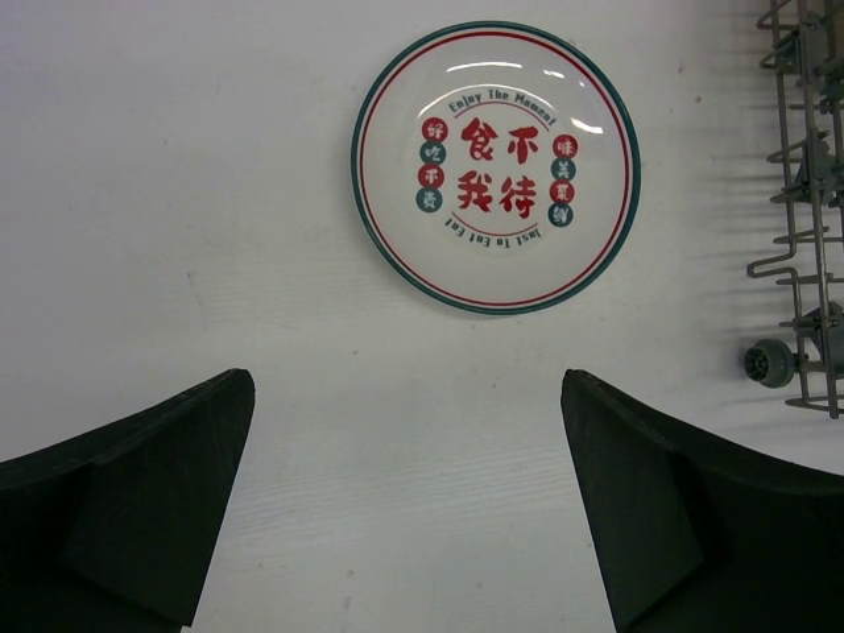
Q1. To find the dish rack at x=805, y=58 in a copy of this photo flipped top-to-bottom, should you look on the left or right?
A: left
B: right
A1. B

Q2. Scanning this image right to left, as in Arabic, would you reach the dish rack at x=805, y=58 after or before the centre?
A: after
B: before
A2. B

